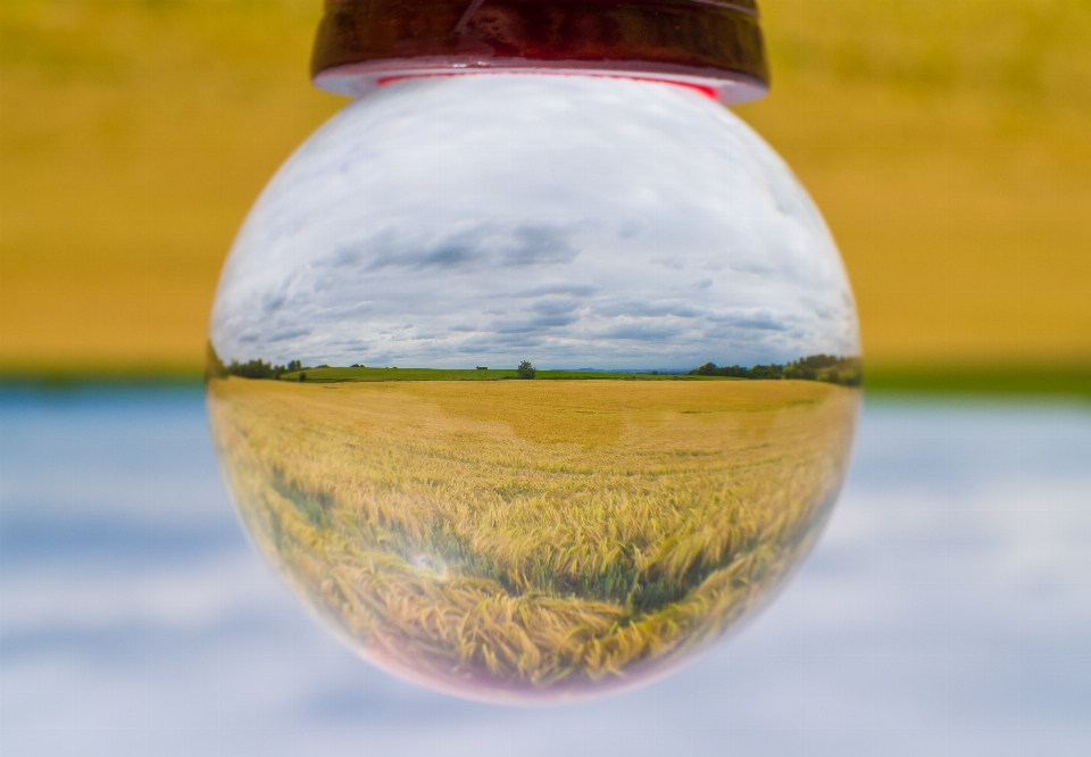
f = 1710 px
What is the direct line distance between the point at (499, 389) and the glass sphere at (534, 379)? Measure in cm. 0.5 centimetres
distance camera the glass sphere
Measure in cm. 20.2 centimetres
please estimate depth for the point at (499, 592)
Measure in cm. 21.1 centimetres
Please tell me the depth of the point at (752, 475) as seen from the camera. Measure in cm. 21.6 centimetres
